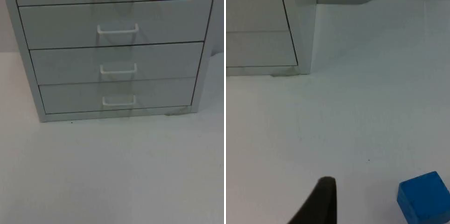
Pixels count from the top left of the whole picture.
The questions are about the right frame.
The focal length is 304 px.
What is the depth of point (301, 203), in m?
0.410
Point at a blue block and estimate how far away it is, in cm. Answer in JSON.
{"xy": [426, 199], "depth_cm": 34.9}
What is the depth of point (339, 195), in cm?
41.3
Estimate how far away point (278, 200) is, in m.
0.415
